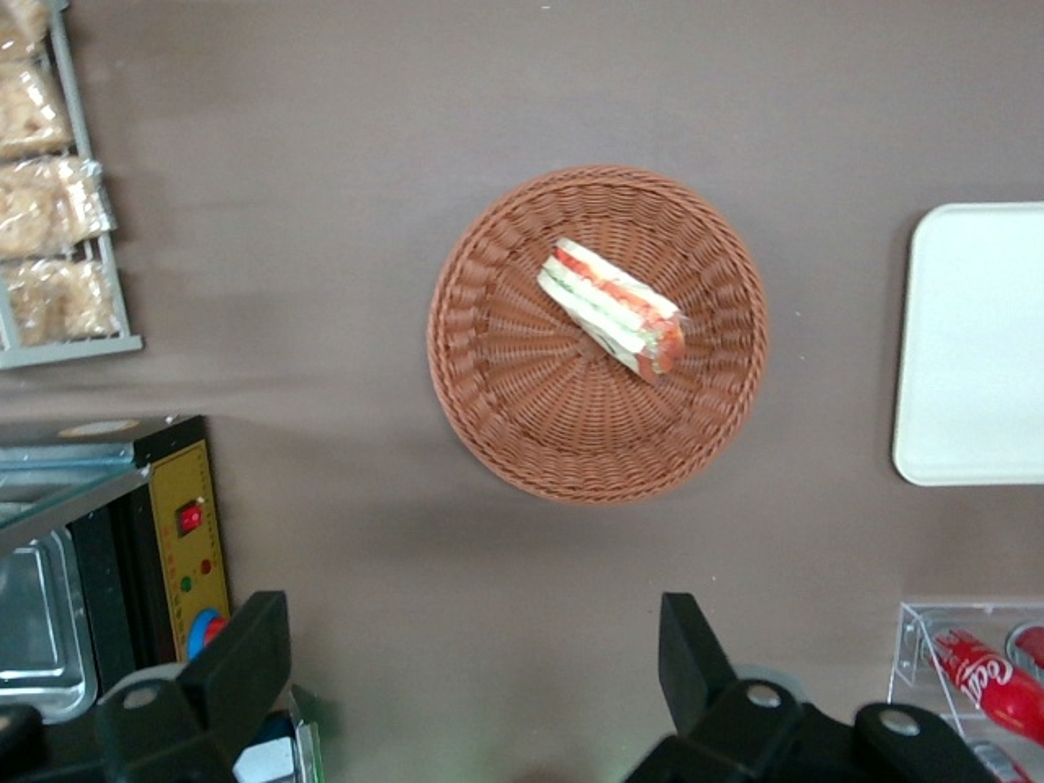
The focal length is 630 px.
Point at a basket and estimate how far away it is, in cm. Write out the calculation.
Location: (490, 382)
Edges: (428, 335), (767, 335)
Apparent size = 767 - 428 = 339 px
Actual size ≈ 29.0 cm
Depth = focal length · actual size / apparent size = 630 · 29.0 / 339 = 53.9 cm
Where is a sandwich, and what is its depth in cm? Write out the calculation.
Location: (614, 305)
Edges: (591, 335), (634, 280)
Apparent size = √((634 - 591)² + (335 - 280)²) = 70 px
Actual size ≈ 5.5 cm
Depth = focal length · actual size / apparent size = 630 · 5.5 / 70 = 49.5 cm
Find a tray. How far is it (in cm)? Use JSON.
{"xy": [974, 343], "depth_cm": 59.6}
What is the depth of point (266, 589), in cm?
64.3
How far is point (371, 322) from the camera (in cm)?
59.8
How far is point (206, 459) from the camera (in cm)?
60.4
